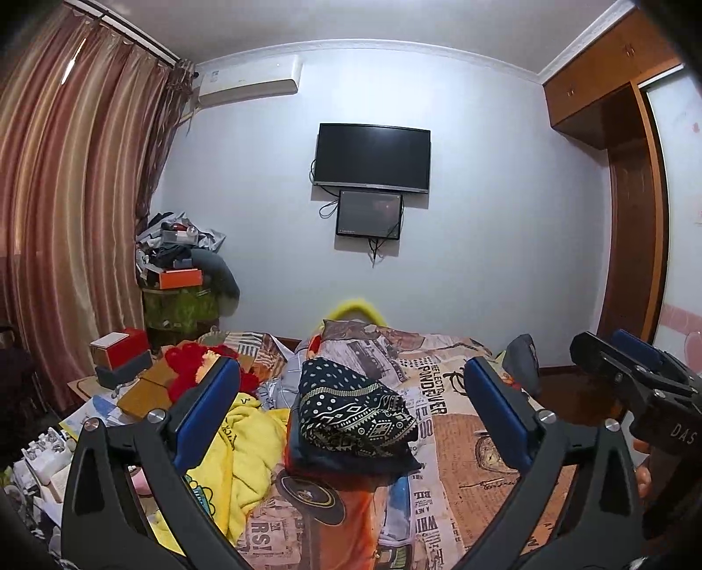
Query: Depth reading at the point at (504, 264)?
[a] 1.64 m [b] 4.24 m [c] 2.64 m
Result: [a] 1.64 m
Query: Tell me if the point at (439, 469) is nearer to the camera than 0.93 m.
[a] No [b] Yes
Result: [b] Yes
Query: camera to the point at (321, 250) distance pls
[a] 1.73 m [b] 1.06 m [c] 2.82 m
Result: [a] 1.73 m
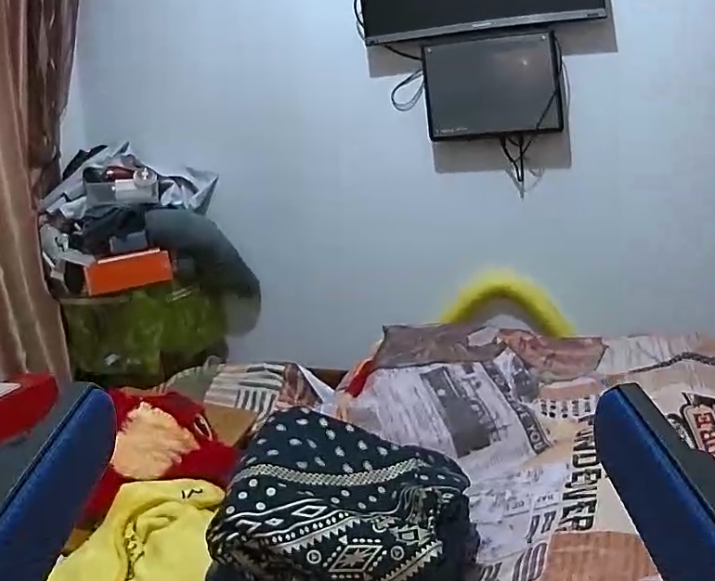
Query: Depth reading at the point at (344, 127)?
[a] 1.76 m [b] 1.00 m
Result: [a] 1.76 m
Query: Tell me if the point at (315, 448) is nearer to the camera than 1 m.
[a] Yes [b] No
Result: [a] Yes
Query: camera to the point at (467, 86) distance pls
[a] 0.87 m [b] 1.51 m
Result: [b] 1.51 m
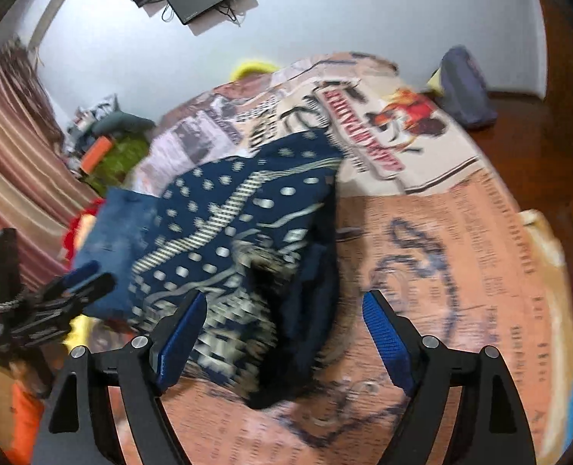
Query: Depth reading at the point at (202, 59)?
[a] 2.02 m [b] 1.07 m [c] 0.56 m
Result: [b] 1.07 m
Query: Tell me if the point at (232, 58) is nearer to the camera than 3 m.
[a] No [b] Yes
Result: [b] Yes
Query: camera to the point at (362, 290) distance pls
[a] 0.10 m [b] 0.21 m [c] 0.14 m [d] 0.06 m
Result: [b] 0.21 m
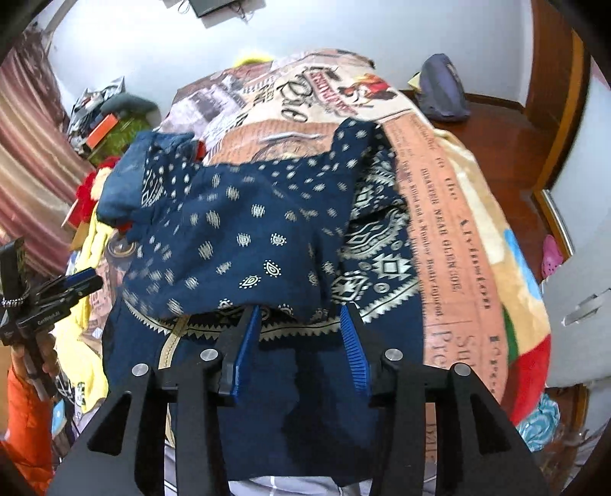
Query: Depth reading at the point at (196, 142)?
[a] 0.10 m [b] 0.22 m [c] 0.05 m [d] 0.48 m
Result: [d] 0.48 m
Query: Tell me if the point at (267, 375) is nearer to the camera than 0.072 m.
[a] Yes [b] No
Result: [b] No
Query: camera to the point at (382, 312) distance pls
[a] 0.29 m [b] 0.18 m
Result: [b] 0.18 m
